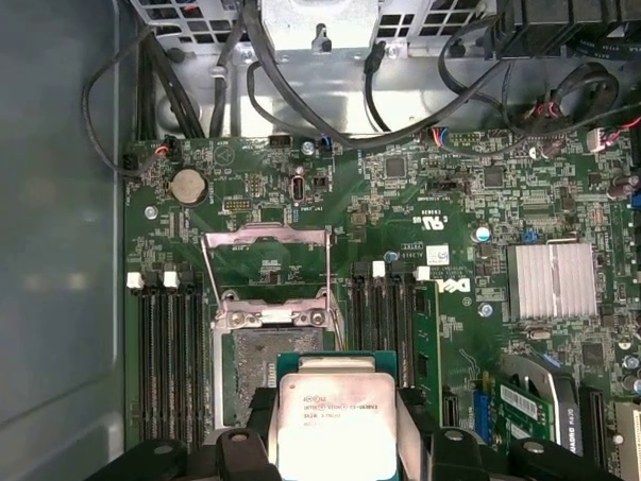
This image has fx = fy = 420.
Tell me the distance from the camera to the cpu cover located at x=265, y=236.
Approx. 247 mm

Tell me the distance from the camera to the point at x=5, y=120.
Approx. 153 mm

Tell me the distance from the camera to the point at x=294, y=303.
Approx. 239 mm

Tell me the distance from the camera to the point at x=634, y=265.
Approx. 249 mm

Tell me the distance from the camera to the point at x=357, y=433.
Approx. 151 mm

